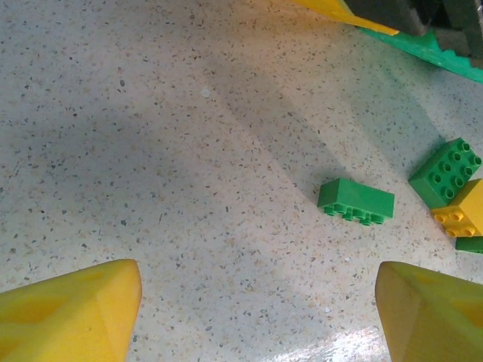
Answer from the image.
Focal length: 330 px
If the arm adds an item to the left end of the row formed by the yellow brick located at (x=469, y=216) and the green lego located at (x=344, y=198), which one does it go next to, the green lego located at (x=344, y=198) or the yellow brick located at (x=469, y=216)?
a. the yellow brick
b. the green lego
b
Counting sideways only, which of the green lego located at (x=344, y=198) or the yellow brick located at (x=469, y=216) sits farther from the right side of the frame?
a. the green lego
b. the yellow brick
a
